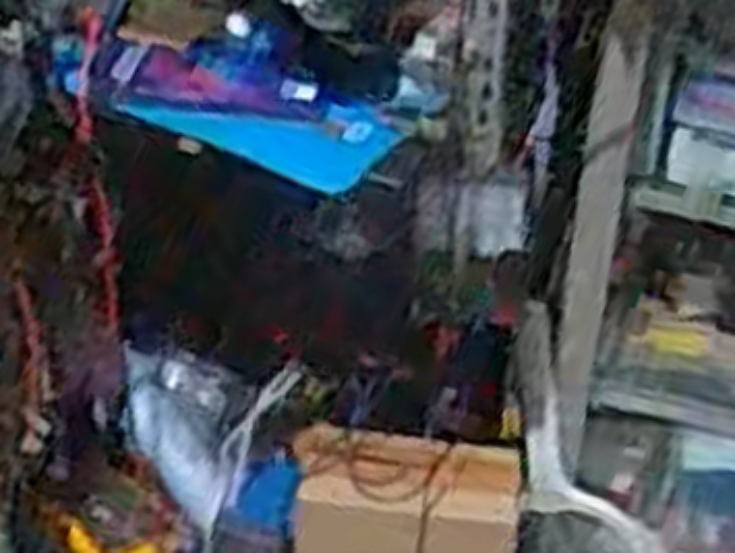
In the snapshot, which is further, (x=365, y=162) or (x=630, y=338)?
(x=630, y=338)

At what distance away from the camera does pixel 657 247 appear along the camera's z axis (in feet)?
5.630

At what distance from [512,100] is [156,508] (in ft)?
1.843

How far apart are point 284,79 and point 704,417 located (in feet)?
2.107

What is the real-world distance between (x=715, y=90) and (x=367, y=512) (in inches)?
20.78

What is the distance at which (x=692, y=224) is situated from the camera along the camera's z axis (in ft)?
5.426

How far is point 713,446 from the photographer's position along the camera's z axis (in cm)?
180.5

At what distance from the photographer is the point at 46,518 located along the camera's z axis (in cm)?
168.6

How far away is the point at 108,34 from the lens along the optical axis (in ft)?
4.888

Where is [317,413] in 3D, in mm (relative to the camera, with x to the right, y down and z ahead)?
(-49, 138, 1679)

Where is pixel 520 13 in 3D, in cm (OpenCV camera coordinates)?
(13.4, -23.0, 144.1)

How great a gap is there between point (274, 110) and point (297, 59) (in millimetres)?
85

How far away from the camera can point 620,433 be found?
5.886 ft

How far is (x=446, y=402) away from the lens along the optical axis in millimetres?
1666

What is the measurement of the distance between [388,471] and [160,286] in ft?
0.967

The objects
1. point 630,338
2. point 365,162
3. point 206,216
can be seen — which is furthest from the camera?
point 630,338

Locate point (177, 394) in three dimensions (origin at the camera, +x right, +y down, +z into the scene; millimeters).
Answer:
(-189, 118, 1685)

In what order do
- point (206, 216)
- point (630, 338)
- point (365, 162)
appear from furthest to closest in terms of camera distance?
1. point (630, 338)
2. point (206, 216)
3. point (365, 162)

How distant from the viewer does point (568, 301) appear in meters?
1.668

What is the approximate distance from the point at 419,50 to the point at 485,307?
26.5cm

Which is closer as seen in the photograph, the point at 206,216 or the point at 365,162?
the point at 365,162

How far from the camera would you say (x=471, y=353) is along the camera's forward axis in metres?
1.634
